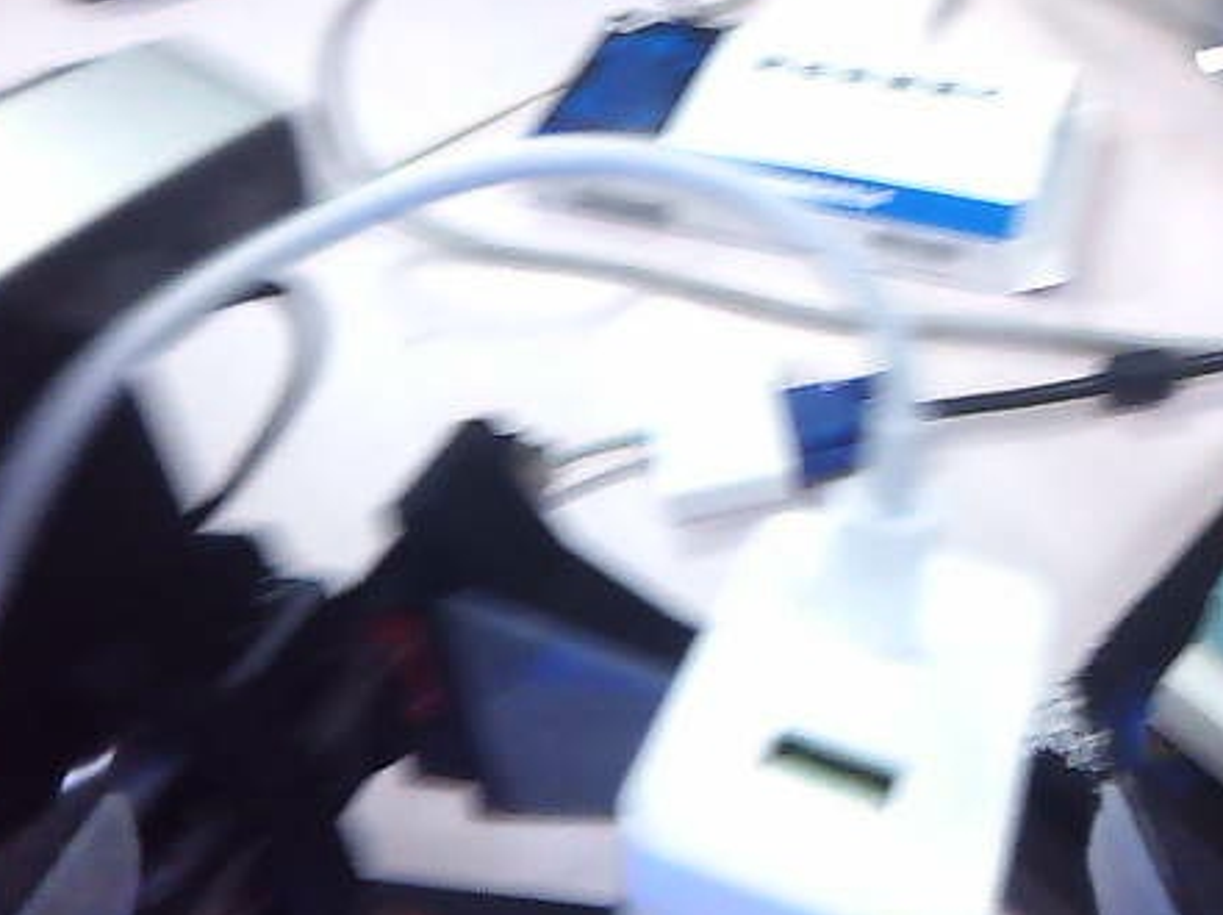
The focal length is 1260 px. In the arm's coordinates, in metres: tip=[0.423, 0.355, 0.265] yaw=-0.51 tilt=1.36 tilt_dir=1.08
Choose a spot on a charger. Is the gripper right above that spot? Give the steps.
Charger: at (841, 769)
Spot straight below the gripper: (643, 891)
Offset right in the image ≈ 0.018 m
Offset up in the image ≈ 0.011 m
Image right, in the arm's axes = (cos(yaw), sin(yaw)) = (cos(-0.51), sin(-0.51)) = (0.873, -0.488)
Image up, in the arm's axes = (-sin(yaw), cos(yaw)) = (0.488, 0.873)
Move = offset right × image right + offset up × image up = 0.018 × (0.873, -0.488) + 0.011 × (0.488, 0.873) = (0.021, 0.001) m
Target = tip + move = (0.423, 0.355) + (0.021, 0.001) = (0.444, 0.356) m
Length of the move = √(0.021² + 0.001²) = 0.021 m
Lined up (within 0.02 m)? 0.021 ≥ 0.02, so no
